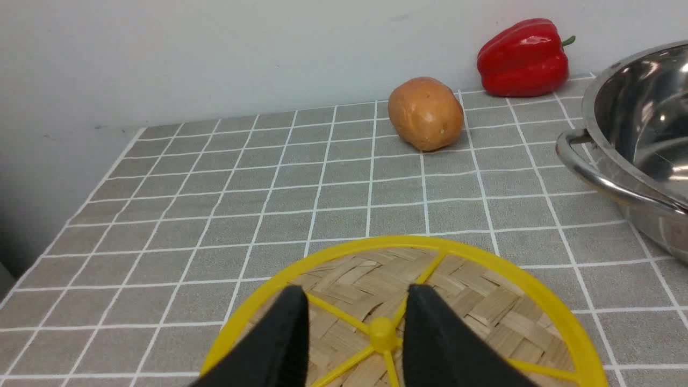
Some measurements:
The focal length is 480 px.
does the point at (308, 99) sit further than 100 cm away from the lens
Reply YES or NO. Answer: NO
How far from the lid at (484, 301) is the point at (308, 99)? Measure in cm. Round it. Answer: roughly 34 cm
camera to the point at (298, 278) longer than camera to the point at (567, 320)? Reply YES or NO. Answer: YES
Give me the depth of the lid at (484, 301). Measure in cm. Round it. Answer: roughly 26 cm
